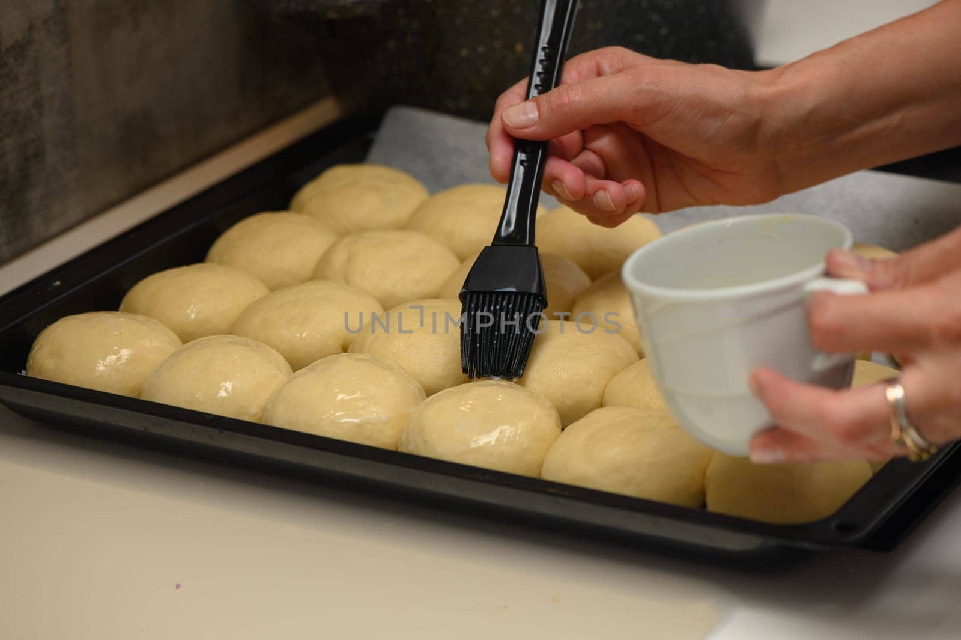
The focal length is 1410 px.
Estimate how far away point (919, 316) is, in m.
0.459
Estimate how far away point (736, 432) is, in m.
0.499
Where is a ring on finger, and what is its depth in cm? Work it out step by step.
Position in the image: (906, 426)
Endpoints: (887, 383), (921, 460)
Apparent span = √((921 − 887)² + (460 − 383)²) = 84 px
Real span ≈ 2.8 cm
Depth = focal length × real span ÷ apparent span = 1410 × 2.8 ÷ 84 = 47.0 cm
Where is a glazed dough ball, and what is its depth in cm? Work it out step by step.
Position in the image: (781, 487)
Endpoints: (704, 489), (870, 478)
Apparent span = √((870 − 704)² + (489 − 478)²) = 166 px
Real span ≈ 6.7 cm
Depth = focal length × real span ÷ apparent span = 1410 × 6.7 ÷ 166 = 56.9 cm
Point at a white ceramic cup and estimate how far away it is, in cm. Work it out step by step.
Position in the image: (735, 315)
Endpoints: (682, 425), (787, 213)
Apparent span = √((787 − 682)² + (425 − 213)²) = 237 px
Real span ≈ 8.2 cm
Depth = focal length × real span ÷ apparent span = 1410 × 8.2 ÷ 237 = 48.8 cm
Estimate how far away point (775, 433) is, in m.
0.494
